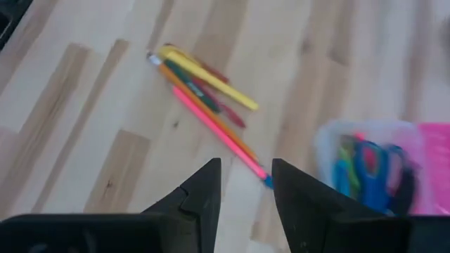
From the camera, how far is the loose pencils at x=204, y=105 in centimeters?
27.1 centimetres
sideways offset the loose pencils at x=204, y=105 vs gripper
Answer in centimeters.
3.6 centimetres to the left
